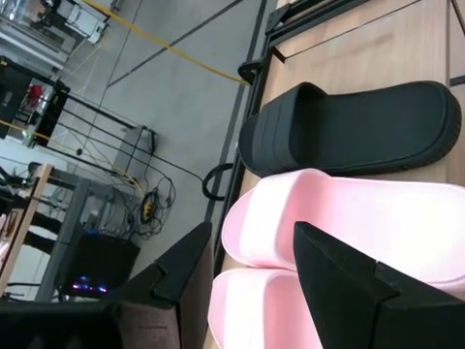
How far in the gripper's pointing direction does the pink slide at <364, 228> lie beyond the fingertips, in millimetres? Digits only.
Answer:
126
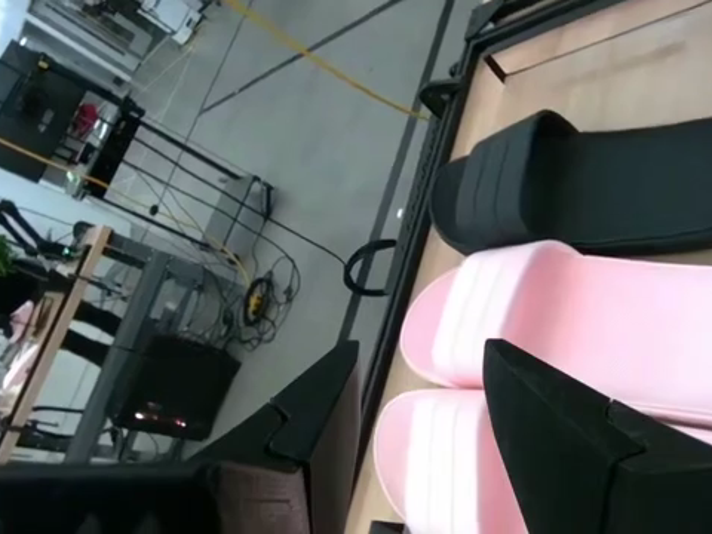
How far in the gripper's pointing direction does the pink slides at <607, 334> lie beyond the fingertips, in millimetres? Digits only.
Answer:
139
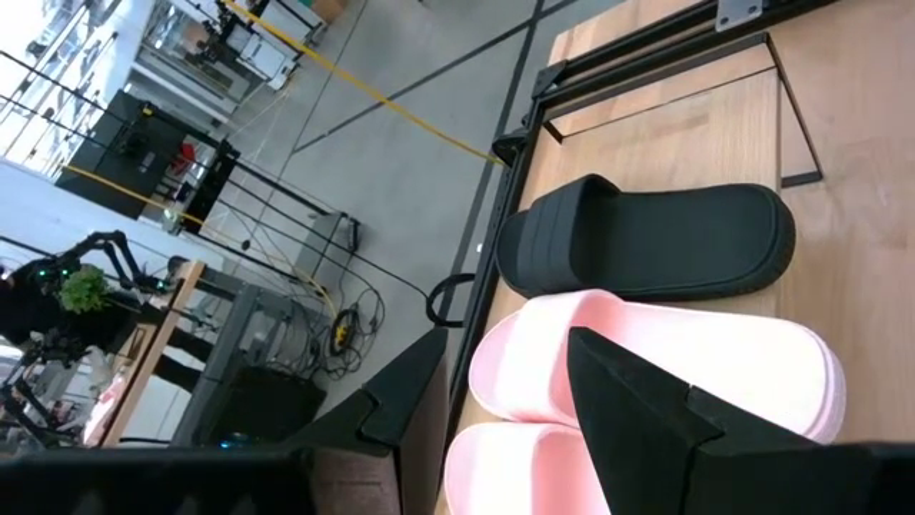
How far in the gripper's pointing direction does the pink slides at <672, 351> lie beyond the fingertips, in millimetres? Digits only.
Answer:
152
